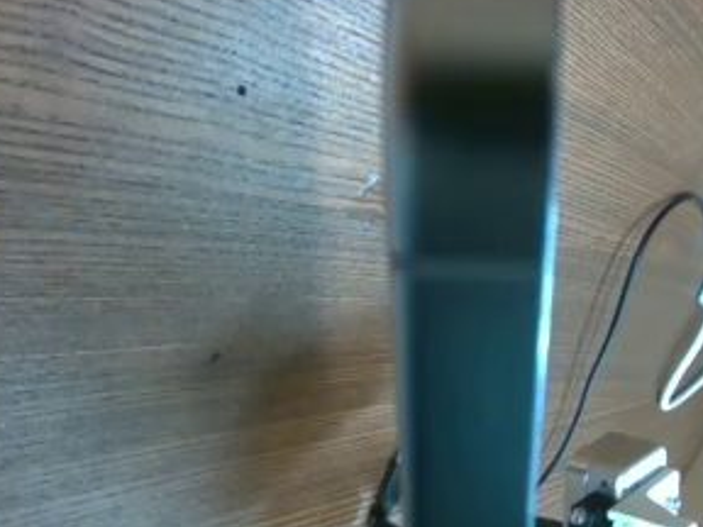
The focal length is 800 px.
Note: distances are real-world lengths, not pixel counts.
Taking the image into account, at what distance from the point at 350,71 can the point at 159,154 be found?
0.057 m

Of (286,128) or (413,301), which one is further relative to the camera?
(286,128)

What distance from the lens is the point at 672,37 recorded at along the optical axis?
0.337m

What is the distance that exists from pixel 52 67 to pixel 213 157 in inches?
1.79

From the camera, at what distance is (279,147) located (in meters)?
0.213

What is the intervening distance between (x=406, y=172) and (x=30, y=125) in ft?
0.454

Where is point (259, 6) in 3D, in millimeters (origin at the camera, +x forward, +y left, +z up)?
(188, 20, 59)

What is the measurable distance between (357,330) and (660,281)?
29.0 centimetres

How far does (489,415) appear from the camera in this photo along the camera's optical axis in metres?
0.052

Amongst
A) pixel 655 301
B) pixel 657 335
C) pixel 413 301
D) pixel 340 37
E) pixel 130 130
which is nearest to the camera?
pixel 413 301

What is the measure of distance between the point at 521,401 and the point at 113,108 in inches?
5.71

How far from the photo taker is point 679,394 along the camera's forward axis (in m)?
0.691

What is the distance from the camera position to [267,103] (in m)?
0.203

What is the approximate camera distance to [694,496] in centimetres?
96.2

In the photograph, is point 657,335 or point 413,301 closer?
point 413,301

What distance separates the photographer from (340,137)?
8.92 inches

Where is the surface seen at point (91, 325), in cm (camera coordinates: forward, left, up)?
(20.0, 6.1, -1.5)

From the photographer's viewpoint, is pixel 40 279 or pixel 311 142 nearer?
pixel 40 279

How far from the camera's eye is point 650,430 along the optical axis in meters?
0.688

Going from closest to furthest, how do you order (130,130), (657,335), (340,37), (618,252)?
(130,130) < (340,37) < (618,252) < (657,335)

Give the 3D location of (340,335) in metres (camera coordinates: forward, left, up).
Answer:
(0.273, 0.003, -0.025)

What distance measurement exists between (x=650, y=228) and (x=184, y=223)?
12.13 inches

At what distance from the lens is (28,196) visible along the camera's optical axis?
17.3 cm
